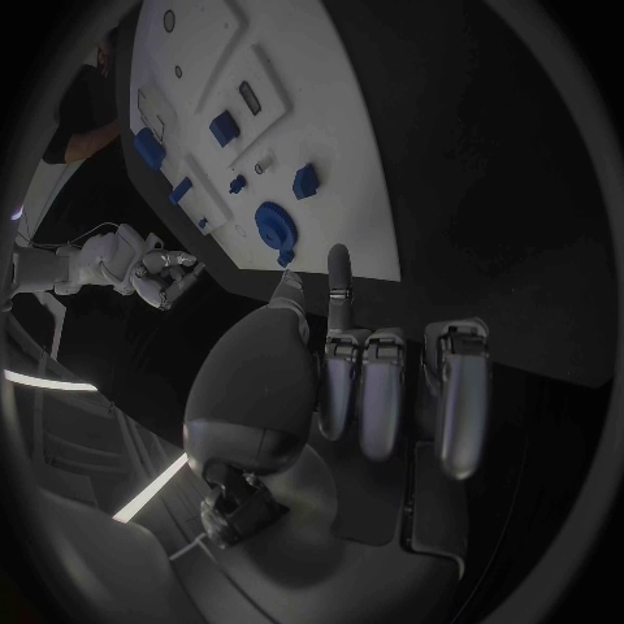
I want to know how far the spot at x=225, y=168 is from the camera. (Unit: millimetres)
About 168 mm.

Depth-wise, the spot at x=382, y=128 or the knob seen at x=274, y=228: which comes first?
Looks like the spot at x=382, y=128.

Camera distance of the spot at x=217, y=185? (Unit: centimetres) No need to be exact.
About 21 cm.

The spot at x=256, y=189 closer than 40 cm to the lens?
yes

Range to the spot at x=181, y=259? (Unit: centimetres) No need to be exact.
Around 30 cm.

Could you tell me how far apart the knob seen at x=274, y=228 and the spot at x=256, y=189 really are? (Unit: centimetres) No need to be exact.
About 5 cm, straight-line.

